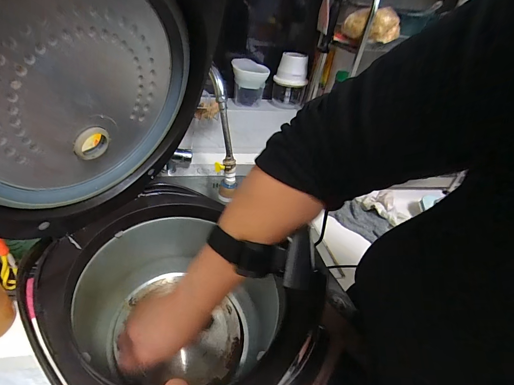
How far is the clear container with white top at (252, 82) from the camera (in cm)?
86.8
